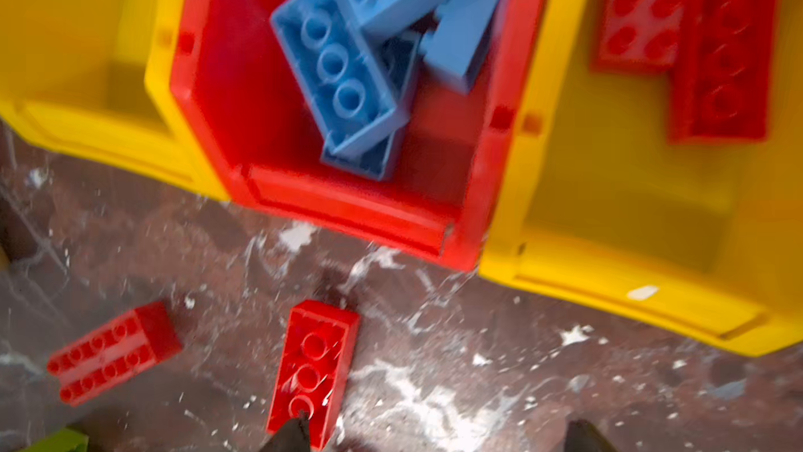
Quick check: is the end effector to the left of the yellow plastic bin at <745, 246>? Return JSON.
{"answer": true}
i'm wondering: would 4 cm forward leave the fingertips short of the yellow plastic bin at <745, 246>? Return JSON.
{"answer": true}
